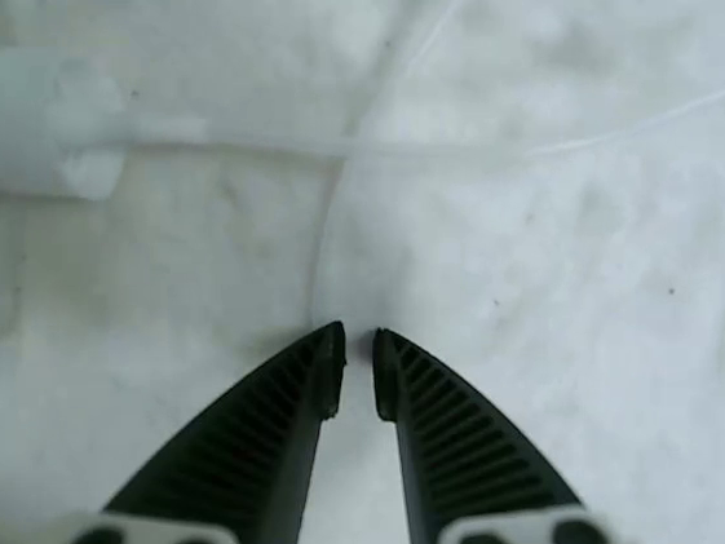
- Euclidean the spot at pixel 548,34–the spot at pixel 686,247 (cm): 5.4
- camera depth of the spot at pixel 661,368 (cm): 13.3
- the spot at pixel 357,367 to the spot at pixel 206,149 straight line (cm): 5.7
